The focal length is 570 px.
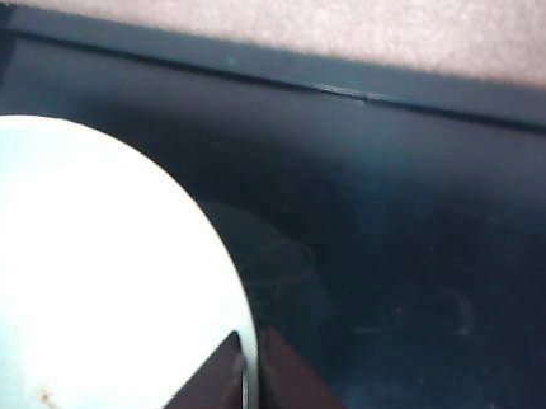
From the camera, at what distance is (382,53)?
178 mm

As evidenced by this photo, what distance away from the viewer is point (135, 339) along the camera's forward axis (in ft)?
0.57

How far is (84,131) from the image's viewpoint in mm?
133

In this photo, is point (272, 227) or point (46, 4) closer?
point (272, 227)

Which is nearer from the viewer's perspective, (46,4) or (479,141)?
(479,141)

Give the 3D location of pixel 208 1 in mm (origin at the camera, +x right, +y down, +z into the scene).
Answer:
(-22, -68, 193)

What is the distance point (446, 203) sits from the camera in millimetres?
163

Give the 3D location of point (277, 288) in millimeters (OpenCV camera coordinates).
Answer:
(1, 25, 169)

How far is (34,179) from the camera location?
15.4 centimetres

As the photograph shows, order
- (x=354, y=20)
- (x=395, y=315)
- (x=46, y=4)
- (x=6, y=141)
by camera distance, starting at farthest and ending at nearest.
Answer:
(x=46, y=4)
(x=354, y=20)
(x=395, y=315)
(x=6, y=141)

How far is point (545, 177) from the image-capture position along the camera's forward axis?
159 mm

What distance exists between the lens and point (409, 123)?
169mm

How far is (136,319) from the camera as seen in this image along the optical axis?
174 millimetres

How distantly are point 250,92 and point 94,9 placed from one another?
69 millimetres

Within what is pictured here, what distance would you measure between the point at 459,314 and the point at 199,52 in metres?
0.11

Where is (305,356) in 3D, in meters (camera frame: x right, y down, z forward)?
(0.009, 0.044, 0.164)

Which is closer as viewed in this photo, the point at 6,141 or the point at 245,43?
the point at 6,141

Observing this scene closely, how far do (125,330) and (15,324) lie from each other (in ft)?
0.12

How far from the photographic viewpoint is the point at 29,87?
0.655 feet

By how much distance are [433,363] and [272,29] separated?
0.11 metres

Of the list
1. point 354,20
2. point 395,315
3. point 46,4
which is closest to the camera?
point 395,315

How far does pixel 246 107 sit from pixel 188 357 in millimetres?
79
